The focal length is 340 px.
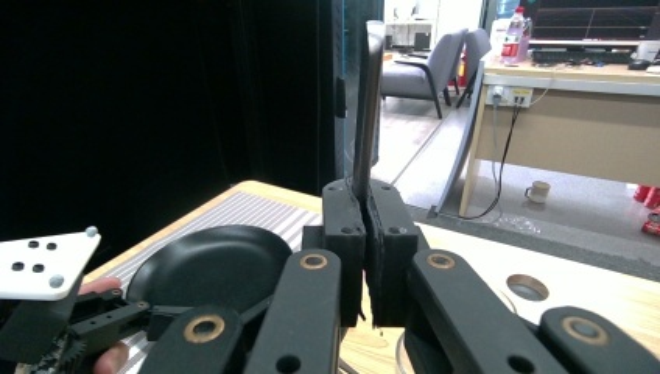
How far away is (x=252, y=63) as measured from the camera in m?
1.497

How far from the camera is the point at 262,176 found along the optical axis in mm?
1736

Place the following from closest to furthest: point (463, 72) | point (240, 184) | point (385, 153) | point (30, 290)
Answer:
1. point (30, 290)
2. point (240, 184)
3. point (385, 153)
4. point (463, 72)

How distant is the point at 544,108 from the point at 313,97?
95.5 cm

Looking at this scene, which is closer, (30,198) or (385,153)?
(30,198)

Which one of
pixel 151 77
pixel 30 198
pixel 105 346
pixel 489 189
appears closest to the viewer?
pixel 105 346

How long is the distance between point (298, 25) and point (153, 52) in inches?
21.71

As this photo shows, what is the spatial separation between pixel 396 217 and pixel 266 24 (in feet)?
4.986

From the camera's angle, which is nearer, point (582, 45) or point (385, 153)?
point (582, 45)

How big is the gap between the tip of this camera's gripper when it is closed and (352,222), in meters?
0.028

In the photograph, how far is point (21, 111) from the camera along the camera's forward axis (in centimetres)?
90.4

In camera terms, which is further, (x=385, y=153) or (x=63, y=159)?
(x=385, y=153)

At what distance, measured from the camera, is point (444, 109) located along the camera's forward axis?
138.57 inches

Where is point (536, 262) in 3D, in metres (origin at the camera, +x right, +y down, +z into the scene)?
(0.296, 0.108, 0.478)

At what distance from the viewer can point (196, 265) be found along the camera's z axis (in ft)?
1.577

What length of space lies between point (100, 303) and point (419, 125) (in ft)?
10.225

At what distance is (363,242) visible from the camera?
79mm

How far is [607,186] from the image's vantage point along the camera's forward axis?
200.7 cm

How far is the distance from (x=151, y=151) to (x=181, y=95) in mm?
252

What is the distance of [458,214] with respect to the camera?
1778mm

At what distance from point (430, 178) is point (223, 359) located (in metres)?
2.219

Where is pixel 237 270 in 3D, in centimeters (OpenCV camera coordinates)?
(-12.7, 11.7, 47.1)

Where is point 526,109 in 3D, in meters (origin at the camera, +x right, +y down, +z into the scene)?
(0.830, -0.321, 1.407)

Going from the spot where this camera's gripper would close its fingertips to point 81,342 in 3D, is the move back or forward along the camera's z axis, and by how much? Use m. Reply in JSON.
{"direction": "forward", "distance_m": 0.079}

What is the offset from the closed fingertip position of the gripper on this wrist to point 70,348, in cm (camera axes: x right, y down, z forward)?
(-15.1, 8.3, 7.3)

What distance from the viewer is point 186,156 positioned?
4.633ft

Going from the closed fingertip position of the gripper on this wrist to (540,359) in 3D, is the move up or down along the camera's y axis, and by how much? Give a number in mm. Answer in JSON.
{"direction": "down", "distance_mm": 18}
